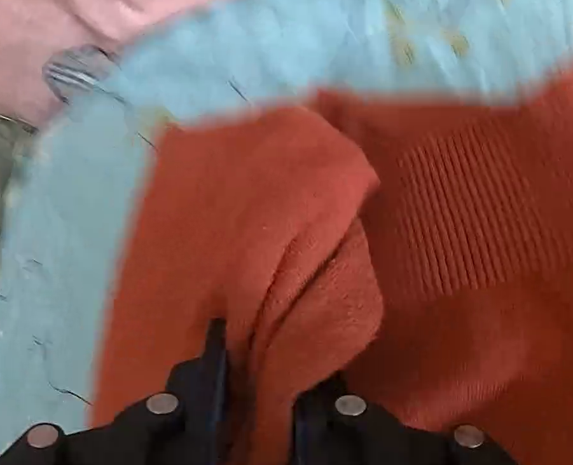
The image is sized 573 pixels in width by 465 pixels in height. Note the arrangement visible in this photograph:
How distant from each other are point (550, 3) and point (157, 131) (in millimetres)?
282

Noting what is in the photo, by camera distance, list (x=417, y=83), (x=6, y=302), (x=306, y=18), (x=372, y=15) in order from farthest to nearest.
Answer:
(x=6, y=302) > (x=306, y=18) > (x=372, y=15) > (x=417, y=83)

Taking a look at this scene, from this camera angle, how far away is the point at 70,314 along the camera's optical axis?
300mm

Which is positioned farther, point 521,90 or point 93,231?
point 93,231

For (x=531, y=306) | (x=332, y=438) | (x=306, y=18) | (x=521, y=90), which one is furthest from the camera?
(x=306, y=18)

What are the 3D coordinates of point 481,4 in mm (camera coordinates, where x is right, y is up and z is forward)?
(103, 117, 159)

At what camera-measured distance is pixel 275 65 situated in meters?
0.233

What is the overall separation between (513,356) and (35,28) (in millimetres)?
473

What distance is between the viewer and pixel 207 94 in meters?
0.265

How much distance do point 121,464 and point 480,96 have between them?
7.09 inches

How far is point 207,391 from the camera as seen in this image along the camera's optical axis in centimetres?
8.0

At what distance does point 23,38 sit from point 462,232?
46.2 cm

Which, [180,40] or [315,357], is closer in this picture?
[315,357]

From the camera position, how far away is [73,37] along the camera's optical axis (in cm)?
33.5

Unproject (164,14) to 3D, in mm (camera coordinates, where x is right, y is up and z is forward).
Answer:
(-103, 192, 293)

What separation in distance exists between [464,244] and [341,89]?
118mm

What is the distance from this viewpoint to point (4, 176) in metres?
0.502

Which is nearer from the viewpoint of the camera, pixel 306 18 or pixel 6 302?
pixel 306 18

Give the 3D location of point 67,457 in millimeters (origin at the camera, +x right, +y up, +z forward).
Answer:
(-43, -46, 60)

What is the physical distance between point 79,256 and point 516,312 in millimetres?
327

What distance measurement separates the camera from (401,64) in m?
0.183

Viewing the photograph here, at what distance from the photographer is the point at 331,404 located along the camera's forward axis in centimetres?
7.9

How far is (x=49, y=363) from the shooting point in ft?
0.978
